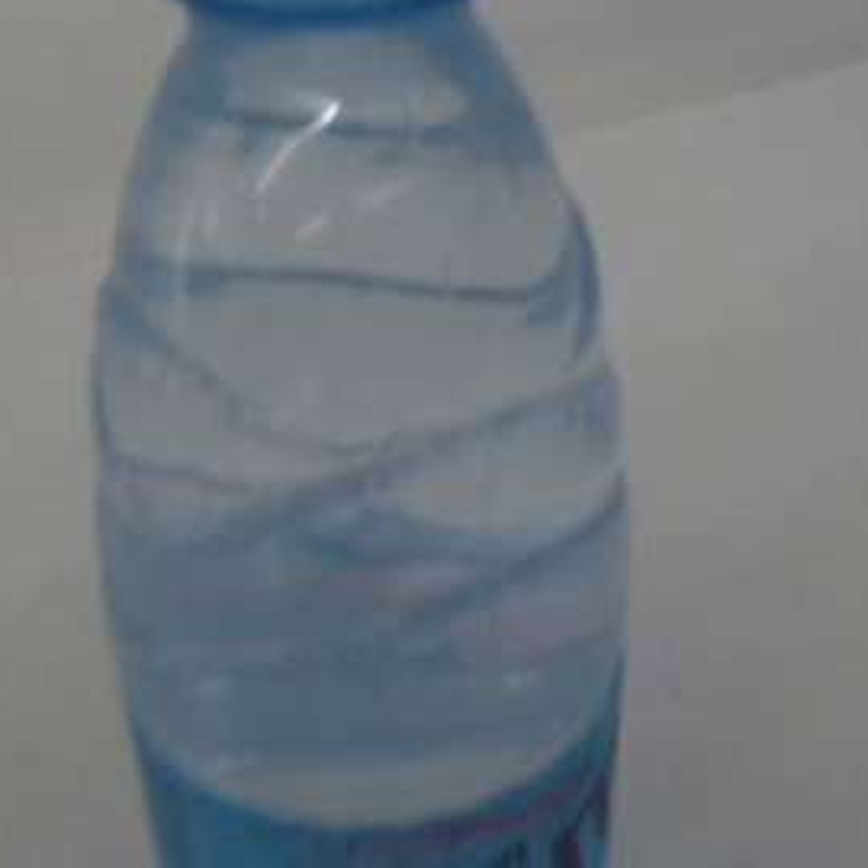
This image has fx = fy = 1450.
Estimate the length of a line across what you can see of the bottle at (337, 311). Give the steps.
Actual size: about 12.3 cm
Edges: (98, 311), (596, 311)
Size in the image = 596 - 98 = 498 px
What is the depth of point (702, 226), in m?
0.374
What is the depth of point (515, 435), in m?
0.314
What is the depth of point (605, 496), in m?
0.296
